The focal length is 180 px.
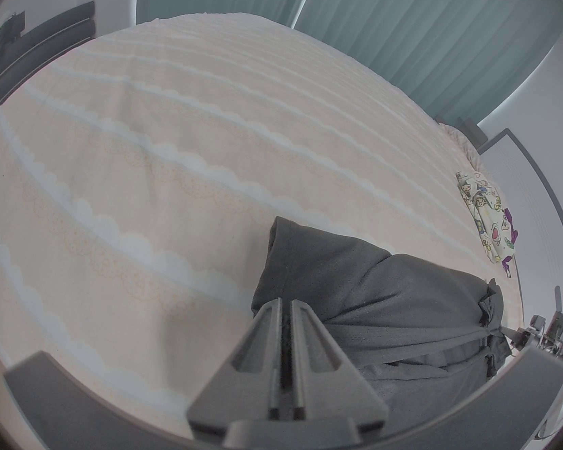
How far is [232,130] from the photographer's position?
160 mm

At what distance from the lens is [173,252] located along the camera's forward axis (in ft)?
0.332

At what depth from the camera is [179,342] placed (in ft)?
0.269

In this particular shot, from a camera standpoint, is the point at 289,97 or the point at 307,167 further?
the point at 289,97

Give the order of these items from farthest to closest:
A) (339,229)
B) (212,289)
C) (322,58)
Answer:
1. (322,58)
2. (339,229)
3. (212,289)

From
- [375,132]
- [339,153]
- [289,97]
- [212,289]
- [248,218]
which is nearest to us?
[212,289]

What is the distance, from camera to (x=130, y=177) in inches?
4.19

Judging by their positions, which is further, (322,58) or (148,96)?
(322,58)

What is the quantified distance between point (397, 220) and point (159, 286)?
0.801 feet

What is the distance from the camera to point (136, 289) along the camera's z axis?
8.4 centimetres

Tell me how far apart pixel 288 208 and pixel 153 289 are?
0.367ft

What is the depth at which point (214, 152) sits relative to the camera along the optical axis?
5.59 inches

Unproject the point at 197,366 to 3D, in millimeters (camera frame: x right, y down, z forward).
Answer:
(-48, 81, 80)

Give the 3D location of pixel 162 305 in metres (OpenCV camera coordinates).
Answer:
(-0.069, 0.048, 0.087)

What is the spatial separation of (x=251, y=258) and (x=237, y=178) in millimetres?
67

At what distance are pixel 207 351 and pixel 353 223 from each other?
0.157 meters

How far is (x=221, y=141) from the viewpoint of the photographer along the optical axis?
0.150 meters

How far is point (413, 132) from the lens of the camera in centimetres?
40.9

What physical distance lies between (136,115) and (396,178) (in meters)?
0.344

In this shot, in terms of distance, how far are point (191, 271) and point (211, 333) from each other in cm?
3.9

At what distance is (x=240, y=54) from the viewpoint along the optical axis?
252 millimetres

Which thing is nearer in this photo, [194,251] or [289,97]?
[194,251]

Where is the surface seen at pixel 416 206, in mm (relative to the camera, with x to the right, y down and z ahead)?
(205, -26, 228)
